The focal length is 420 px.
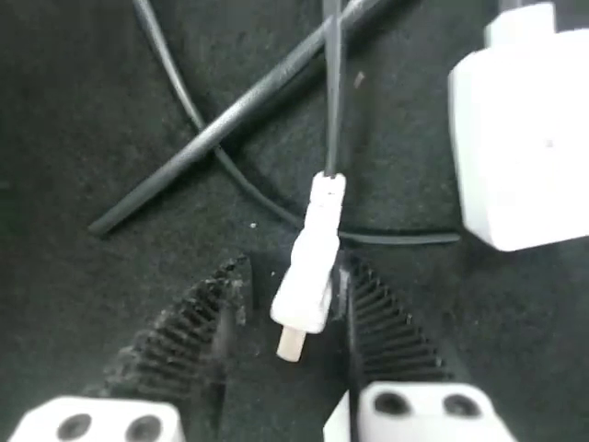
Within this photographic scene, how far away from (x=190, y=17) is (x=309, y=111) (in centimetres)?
3.8

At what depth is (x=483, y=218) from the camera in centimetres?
10.8

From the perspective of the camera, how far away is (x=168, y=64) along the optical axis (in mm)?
107

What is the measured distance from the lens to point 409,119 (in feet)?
0.376

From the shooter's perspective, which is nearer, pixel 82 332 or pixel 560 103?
pixel 560 103

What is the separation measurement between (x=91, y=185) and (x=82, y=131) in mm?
15

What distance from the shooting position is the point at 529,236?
10.3cm

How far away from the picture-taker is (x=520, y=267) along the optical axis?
0.416 ft

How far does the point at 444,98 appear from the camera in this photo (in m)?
0.114

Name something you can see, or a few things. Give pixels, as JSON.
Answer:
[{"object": "white two-prong plug", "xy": [312, 243]}]

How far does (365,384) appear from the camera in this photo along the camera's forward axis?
0.081 m

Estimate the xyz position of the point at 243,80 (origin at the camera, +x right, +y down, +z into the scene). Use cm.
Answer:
(-1.2, -3.5, 11.0)

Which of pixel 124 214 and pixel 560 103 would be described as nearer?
pixel 560 103

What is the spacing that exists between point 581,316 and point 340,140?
9.5 centimetres

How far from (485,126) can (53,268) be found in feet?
0.405

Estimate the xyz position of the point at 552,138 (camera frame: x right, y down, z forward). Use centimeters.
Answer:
(6.1, -1.8, 9.7)

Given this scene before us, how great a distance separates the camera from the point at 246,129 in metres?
0.114

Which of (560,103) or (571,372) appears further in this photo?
(571,372)
